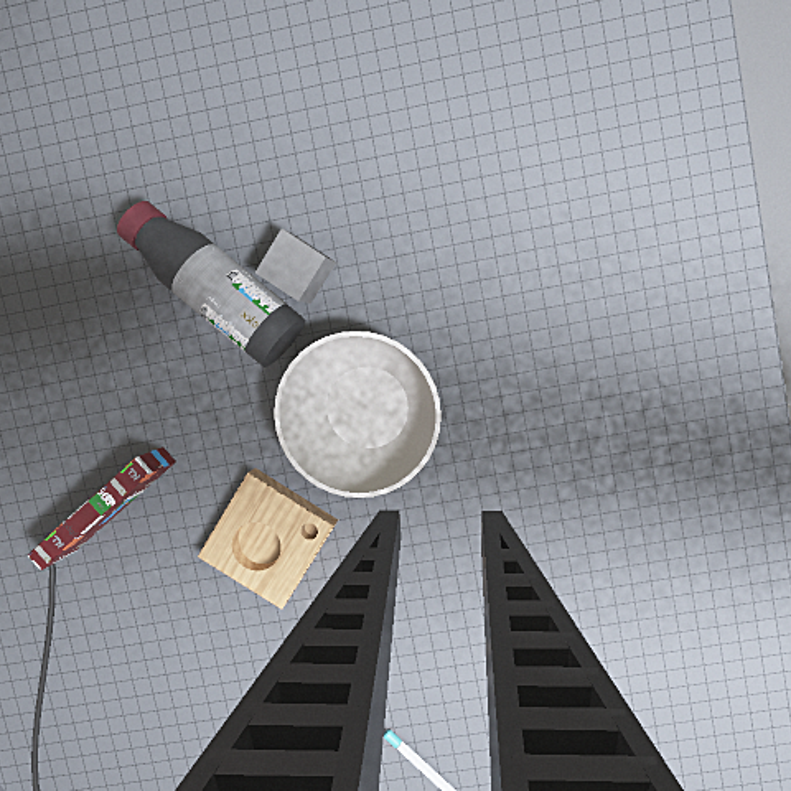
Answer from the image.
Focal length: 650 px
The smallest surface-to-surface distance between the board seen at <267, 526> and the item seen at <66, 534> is 5.0 cm.
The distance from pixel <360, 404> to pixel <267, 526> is 11.1 cm.
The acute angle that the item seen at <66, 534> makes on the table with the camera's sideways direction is 41 degrees.
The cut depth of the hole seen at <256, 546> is 1.3 cm.
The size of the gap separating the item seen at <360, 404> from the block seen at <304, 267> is 3.0 cm.
